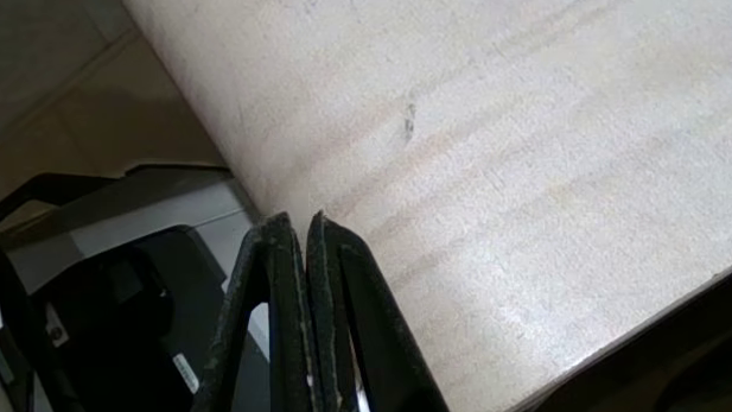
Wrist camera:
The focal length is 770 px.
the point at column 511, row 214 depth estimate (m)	0.183
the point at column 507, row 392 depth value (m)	0.173
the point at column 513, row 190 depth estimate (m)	0.185
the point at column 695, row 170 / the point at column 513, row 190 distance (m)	0.038
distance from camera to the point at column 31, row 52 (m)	1.201
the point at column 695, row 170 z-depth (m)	0.181
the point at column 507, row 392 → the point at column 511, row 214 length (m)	0.040
